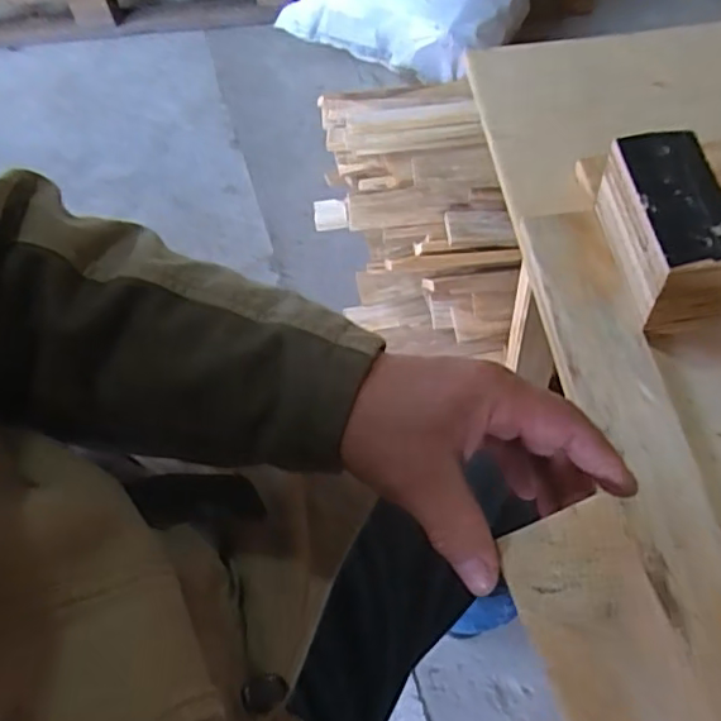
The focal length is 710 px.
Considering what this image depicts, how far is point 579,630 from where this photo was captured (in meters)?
0.299

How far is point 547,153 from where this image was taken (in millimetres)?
599

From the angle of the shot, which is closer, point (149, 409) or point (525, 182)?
point (149, 409)

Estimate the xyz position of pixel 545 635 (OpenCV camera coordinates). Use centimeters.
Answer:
(8.2, 12.1, 30.6)

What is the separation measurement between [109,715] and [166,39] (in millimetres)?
1722

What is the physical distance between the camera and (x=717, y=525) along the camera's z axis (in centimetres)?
42.0

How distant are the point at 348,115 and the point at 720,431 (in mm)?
927

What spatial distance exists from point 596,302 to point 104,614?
0.378 meters

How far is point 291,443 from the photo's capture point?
34.8cm

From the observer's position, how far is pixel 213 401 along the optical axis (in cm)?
33.9

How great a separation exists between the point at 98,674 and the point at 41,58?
1.760 meters

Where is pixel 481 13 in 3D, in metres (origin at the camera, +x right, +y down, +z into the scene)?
(0.249, -0.706, 1.403)

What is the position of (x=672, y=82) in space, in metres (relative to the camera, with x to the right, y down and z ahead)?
(0.286, -0.254, 0.611)

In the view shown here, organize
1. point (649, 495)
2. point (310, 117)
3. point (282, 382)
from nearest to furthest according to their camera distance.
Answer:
point (282, 382) → point (649, 495) → point (310, 117)

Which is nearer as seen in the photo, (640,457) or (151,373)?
(151,373)

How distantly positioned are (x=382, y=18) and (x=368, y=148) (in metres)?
0.394

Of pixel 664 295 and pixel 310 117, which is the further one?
pixel 310 117

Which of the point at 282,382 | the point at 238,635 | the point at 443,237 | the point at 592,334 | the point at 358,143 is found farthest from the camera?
the point at 358,143

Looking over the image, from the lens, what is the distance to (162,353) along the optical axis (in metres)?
0.340

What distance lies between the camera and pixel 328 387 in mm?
333

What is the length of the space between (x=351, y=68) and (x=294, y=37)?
5.48 inches

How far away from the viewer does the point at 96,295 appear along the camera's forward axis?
0.344 meters

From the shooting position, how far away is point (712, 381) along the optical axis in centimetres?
47.1
